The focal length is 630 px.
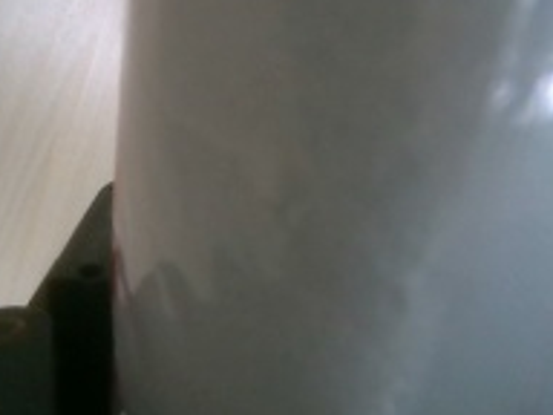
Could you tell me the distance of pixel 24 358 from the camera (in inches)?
2.64

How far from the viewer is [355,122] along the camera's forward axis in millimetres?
60

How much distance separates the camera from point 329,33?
0.059 m

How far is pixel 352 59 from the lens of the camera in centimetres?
5.9

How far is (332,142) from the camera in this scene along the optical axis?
61 mm

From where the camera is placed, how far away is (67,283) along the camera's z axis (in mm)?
80

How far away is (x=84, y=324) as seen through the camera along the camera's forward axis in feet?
0.253
